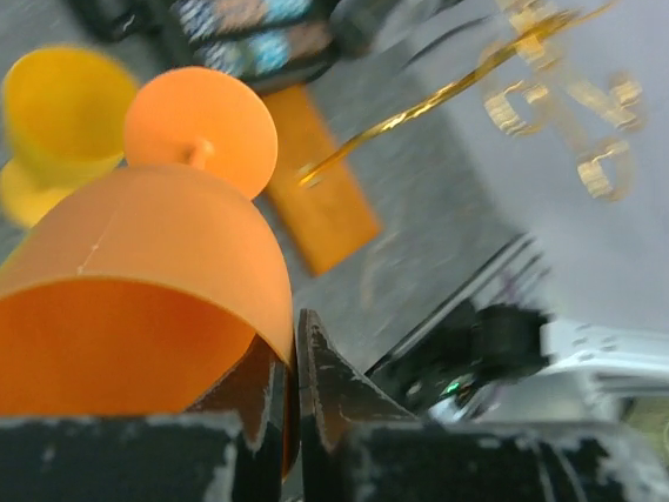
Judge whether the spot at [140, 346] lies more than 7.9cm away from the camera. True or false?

True

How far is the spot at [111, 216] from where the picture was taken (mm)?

111

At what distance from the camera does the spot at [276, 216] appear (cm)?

58.0

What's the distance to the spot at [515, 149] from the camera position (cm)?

82.4

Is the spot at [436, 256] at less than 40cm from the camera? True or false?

False

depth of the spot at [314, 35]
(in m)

0.600

